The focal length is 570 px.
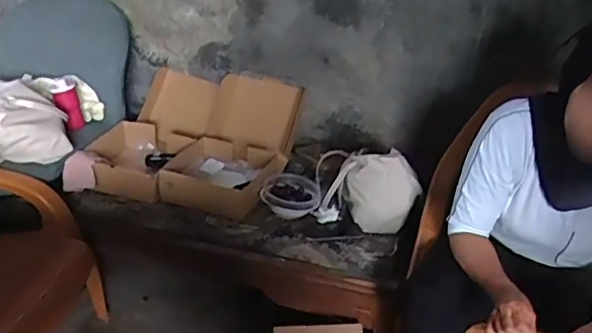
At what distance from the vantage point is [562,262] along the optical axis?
1321mm

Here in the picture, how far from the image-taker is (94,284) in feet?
5.188

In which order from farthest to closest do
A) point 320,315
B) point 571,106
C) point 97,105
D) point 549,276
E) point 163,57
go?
point 163,57
point 97,105
point 320,315
point 549,276
point 571,106

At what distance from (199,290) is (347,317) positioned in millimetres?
426

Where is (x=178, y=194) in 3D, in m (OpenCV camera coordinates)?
(-0.323, 0.076, 1.556)

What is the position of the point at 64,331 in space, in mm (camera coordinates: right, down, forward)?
(-637, 456, 1560)

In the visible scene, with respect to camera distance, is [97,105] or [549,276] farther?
[97,105]

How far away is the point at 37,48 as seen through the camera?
193.7 cm

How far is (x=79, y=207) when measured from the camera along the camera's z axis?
5.309 feet

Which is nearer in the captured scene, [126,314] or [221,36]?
[126,314]

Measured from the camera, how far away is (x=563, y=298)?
1.382 m

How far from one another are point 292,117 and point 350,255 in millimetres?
542

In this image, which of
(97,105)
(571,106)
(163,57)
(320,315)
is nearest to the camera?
(571,106)

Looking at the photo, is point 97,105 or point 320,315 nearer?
point 320,315

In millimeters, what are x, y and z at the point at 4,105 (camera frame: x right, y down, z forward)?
(-749, -155, 1451)

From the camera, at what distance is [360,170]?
154.7 centimetres

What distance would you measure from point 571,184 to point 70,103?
1.397 m

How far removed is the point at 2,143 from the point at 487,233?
1239 mm

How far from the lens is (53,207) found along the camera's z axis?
1.467m

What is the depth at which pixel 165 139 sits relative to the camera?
5.906 feet

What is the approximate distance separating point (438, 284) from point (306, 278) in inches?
13.61

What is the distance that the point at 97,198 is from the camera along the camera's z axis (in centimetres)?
160.2

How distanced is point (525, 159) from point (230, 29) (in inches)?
40.67
